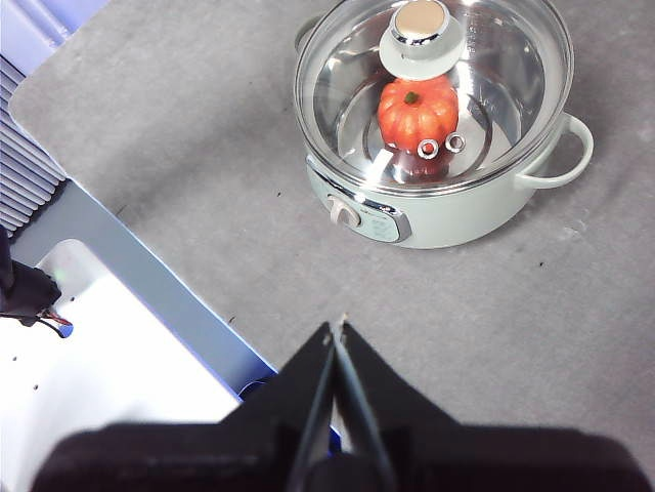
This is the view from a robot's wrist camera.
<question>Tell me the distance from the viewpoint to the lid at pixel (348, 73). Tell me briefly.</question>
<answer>496 mm.</answer>
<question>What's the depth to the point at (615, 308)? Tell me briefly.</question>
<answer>Depth: 436 mm.</answer>
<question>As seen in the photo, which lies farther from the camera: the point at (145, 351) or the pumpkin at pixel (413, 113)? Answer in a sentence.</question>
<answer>That would be the point at (145, 351).</answer>
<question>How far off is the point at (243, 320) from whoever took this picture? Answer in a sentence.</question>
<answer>Its depth is about 508 mm.</answer>
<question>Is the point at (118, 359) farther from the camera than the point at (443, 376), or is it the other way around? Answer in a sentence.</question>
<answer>The more distant is the point at (118, 359).</answer>
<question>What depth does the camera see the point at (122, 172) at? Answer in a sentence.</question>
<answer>It's 618 mm away.</answer>
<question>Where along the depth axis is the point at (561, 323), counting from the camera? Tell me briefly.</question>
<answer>Roughly 441 mm from the viewpoint.</answer>
